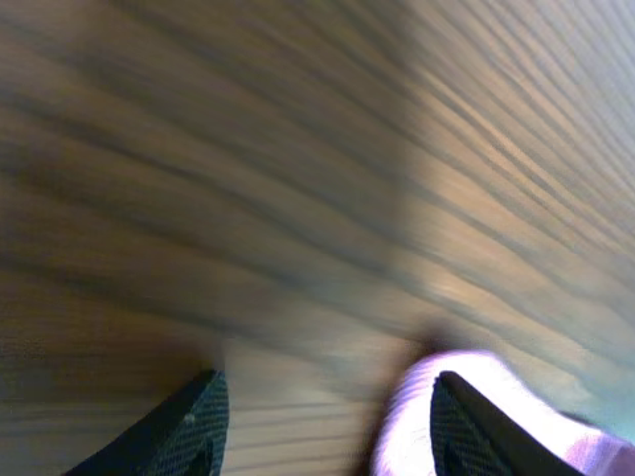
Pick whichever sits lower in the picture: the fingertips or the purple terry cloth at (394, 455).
In the picture, the purple terry cloth at (394, 455) appears lower than the fingertips.

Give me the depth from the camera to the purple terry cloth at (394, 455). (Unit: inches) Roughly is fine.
It's about 5 inches away.

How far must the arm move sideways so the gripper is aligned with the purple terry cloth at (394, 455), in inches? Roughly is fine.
1 inch to the right or so.

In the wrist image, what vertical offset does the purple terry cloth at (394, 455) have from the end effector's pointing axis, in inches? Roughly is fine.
2 inches down in the wrist view.

